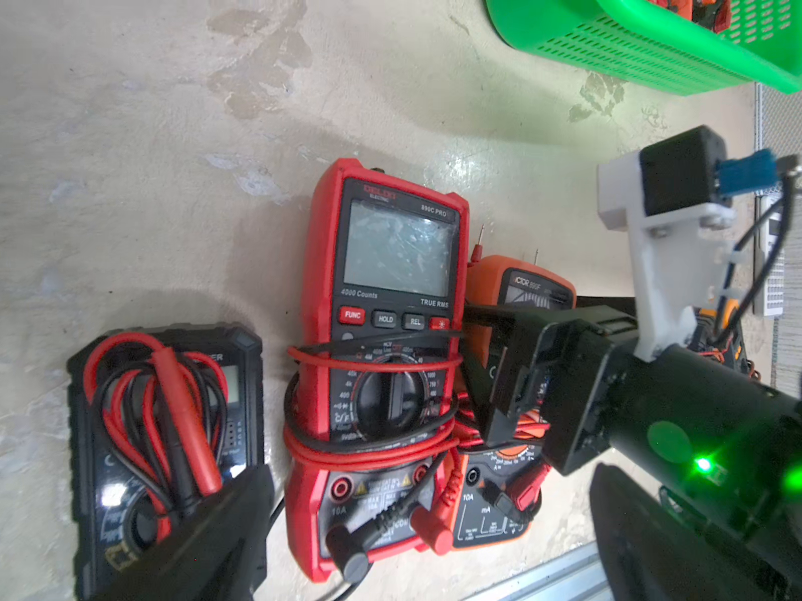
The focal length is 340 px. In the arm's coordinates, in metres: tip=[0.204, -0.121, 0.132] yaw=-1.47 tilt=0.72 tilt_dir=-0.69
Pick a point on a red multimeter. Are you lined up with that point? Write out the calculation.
Red multimeter: pixel (387, 245)
Spot straight below the gripper: (358, 415)
Offset right in the picture ≈ 0.015 m
Offset up in the picture ≈ 0.073 m
Picture right, in the arm's axes = (cos(yaw), sin(yaw)) = (cos(-1.47), sin(-1.47)) = (0.101, -0.995)
Picture up, in the arm's axes = (-sin(yaw), cos(yaw)) = (0.995, 0.101)
Move = offset right × picture right + offset up × picture up = 0.015 × (0.101, -0.995) + 0.073 × (0.995, 0.101) = (0.074, -0.008) m
New position = tip + move = (0.204, -0.121) + (0.074, -0.008) = (0.278, -0.129) m
Distance to move = √(0.074² + (-0.008)²) = 0.074 m
Lined up (within 0.02 m)? 0.074 ≥ 0.02, so no
